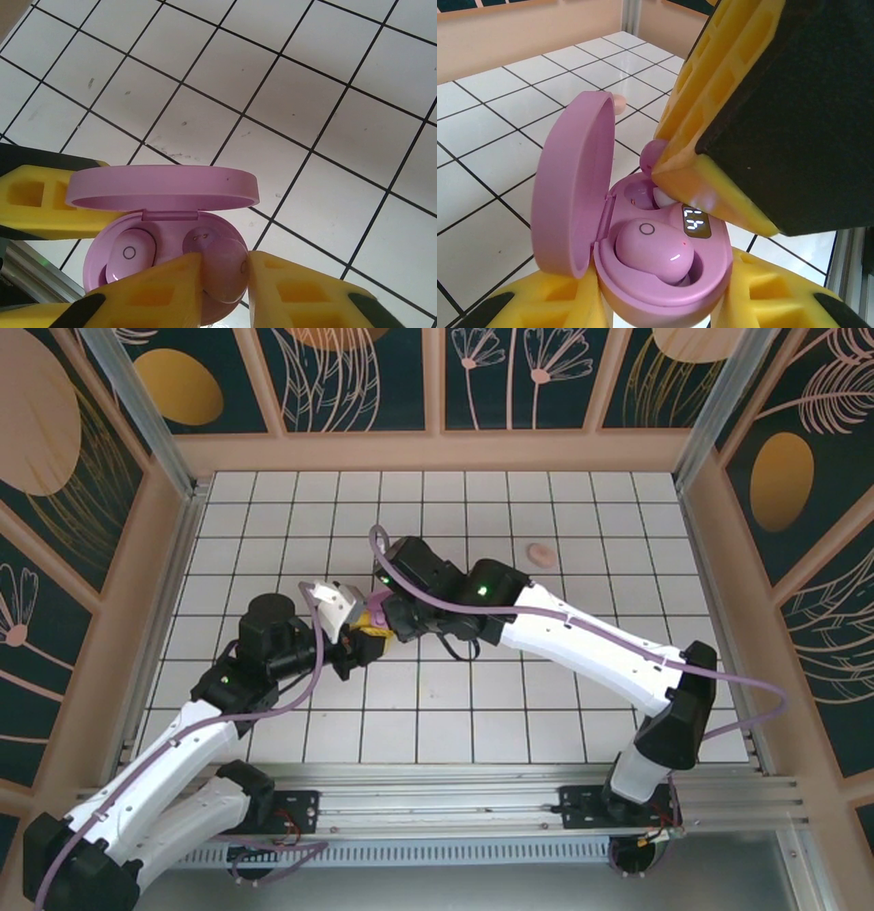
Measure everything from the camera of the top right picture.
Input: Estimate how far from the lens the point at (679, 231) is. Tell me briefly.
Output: In this image, the depth of the point at (679, 231) is roughly 3.0 in.
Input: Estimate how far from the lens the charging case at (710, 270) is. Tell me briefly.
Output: In this image, the depth of the charging case at (710, 270) is roughly 2.7 in.
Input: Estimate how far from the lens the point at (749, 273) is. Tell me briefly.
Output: In this image, the depth of the point at (749, 273) is roughly 2.7 in.
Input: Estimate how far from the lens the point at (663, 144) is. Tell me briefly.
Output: In this image, the depth of the point at (663, 144) is roughly 3.8 in.
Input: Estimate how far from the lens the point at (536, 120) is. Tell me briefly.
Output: In this image, the depth of the point at (536, 120) is roughly 18.6 in.
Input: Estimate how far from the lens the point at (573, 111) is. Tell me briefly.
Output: In this image, the depth of the point at (573, 111) is roughly 2.6 in.
